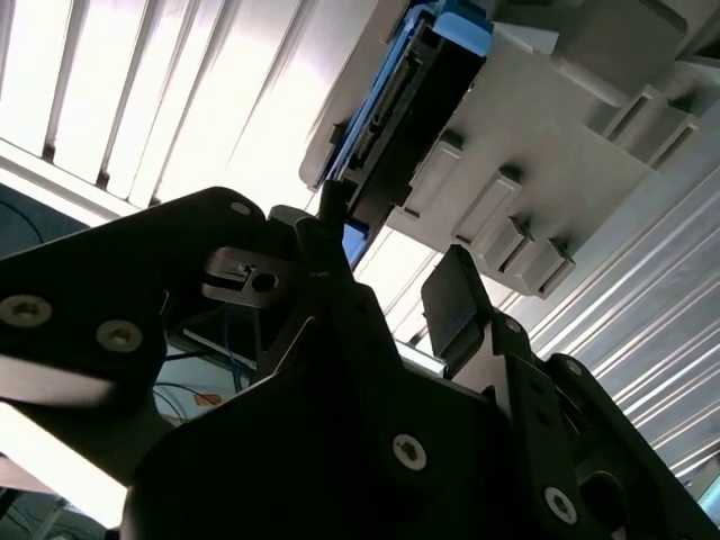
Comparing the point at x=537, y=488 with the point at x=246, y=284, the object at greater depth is the point at x=246, y=284.
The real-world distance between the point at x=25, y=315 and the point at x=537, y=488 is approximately 0.08 m.
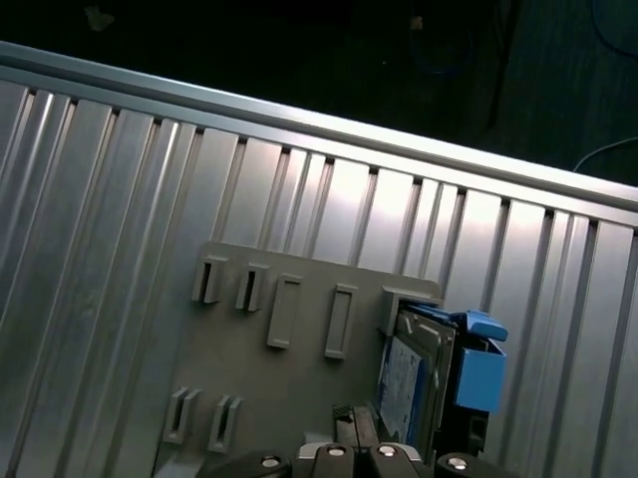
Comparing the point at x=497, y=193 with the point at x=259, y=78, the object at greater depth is the point at x=259, y=78.
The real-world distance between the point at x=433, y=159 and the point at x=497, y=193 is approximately 0.06 m.
